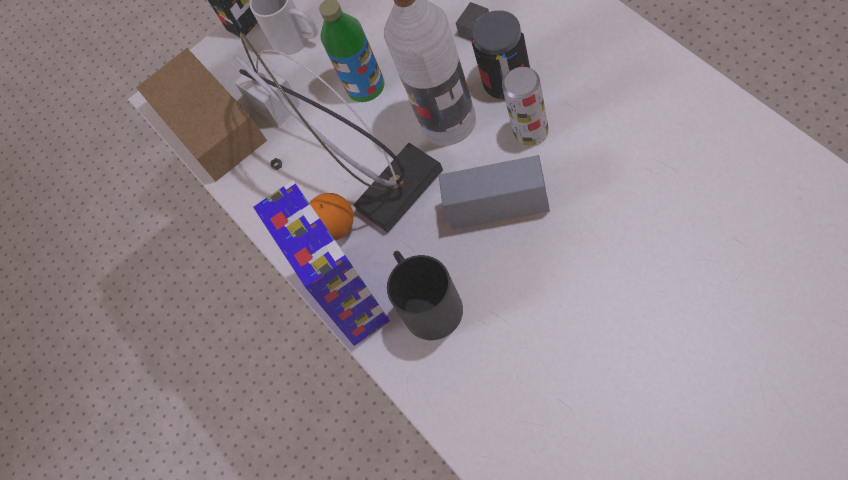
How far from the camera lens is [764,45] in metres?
2.39

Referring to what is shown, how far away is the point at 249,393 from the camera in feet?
7.49

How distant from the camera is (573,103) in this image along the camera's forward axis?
1.45 metres

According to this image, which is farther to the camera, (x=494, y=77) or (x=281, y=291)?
(x=281, y=291)

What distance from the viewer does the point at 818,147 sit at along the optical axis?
1.34m

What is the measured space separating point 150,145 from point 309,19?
1.27 m

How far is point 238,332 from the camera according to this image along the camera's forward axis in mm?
2359

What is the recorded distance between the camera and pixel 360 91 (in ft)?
4.94

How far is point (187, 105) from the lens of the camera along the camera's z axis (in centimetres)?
151.1

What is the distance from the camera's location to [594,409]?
124.8 cm

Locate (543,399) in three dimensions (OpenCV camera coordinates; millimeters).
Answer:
(158, 210, 1267)

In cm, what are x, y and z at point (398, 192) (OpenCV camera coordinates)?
(-3.8, -7.0, 141.9)

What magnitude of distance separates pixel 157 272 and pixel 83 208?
12.80 inches

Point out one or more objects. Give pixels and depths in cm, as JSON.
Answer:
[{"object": "bottle", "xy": [350, 53], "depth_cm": 142.2}, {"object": "can", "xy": [525, 105], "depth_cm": 133.5}]

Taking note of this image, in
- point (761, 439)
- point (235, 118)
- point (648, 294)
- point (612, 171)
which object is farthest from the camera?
point (235, 118)

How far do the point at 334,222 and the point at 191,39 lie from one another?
1620mm

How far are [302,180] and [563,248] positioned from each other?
42.4 centimetres

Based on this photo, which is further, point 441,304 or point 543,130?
point 543,130
